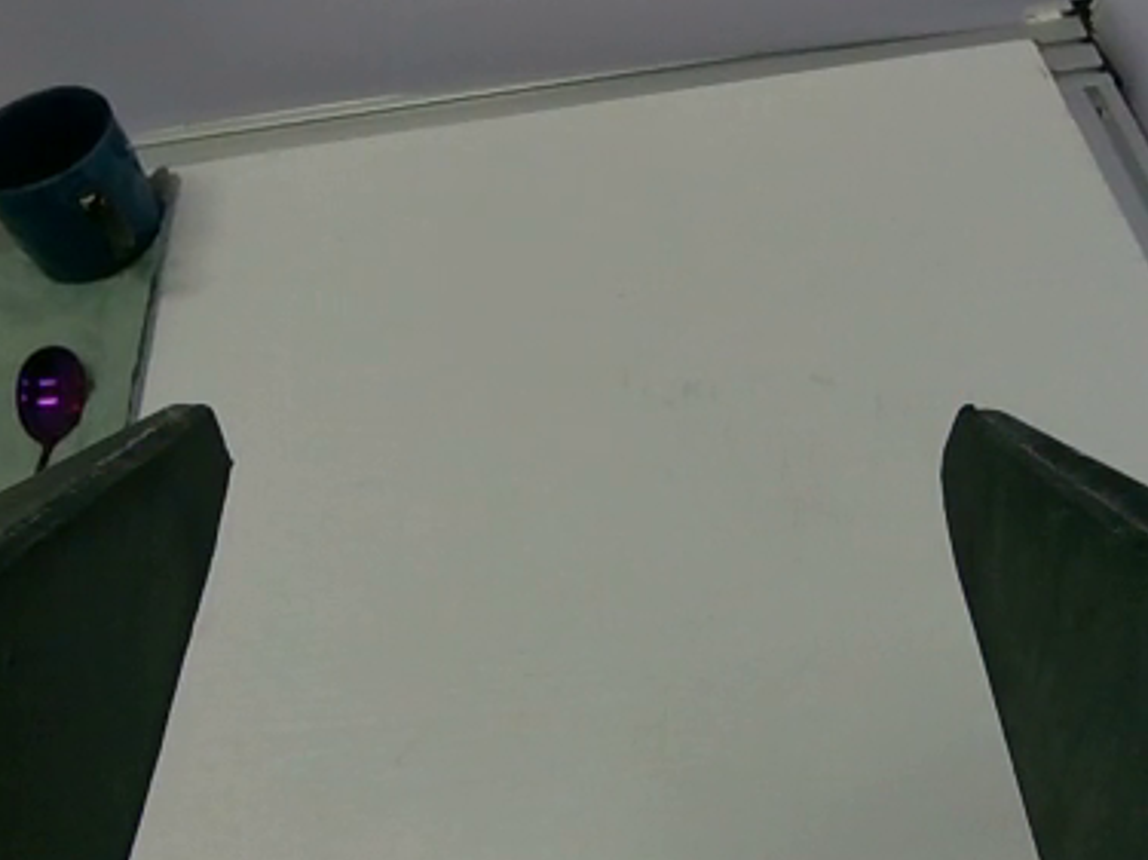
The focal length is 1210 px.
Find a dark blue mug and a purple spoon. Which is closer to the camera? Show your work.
Dark blue mug: at (50, 160), depth ≈ 72.3 cm
Purple spoon: at (50, 390), depth ≈ 64.3 cm
Comparison: 64.3 < 72.3
Closer to the camera: purple spoon
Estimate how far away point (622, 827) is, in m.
0.467
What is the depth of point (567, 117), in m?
0.764
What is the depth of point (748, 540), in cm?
54.4
